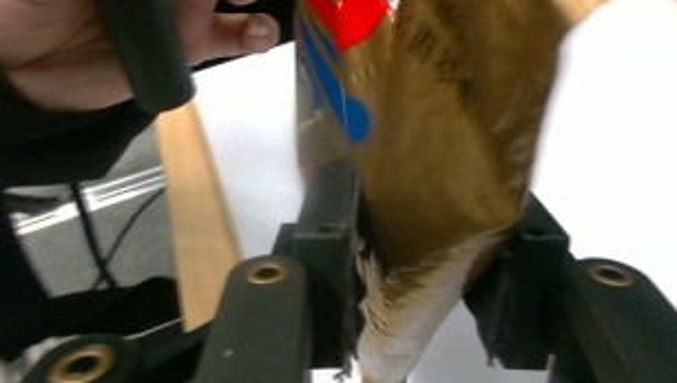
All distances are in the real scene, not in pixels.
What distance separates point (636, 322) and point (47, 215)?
1.662 m

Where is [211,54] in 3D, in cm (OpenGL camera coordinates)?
(-5.3, 5.7, -20.2)

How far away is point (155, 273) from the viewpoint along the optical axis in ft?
4.062

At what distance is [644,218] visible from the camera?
316 mm

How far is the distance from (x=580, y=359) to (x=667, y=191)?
32.5cm

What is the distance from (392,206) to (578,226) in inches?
11.10

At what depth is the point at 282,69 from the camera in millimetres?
513

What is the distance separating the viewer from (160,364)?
6.5 cm

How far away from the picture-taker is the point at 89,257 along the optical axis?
1.319 m

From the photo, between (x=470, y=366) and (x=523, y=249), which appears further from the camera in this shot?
(x=470, y=366)

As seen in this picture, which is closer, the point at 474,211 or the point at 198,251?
the point at 474,211

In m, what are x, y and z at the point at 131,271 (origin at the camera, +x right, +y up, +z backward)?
(-0.525, -0.202, -1.256)

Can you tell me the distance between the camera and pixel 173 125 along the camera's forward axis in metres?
0.506

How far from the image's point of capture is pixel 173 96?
7.41 inches

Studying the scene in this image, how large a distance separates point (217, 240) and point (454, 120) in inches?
13.61

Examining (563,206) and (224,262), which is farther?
(224,262)

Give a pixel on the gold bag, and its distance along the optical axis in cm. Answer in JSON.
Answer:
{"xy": [448, 78], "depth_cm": 6.4}

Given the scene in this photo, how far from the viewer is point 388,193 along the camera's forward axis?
0.084m
